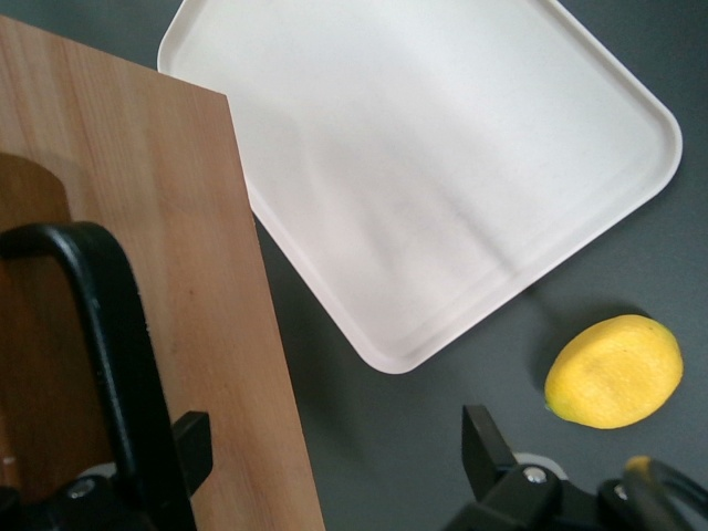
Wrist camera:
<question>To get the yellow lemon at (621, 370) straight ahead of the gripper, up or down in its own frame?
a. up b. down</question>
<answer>b.</answer>
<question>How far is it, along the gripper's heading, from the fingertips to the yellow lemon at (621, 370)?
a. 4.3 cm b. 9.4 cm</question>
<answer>b.</answer>
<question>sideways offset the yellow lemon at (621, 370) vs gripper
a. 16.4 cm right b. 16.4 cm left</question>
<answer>a.</answer>
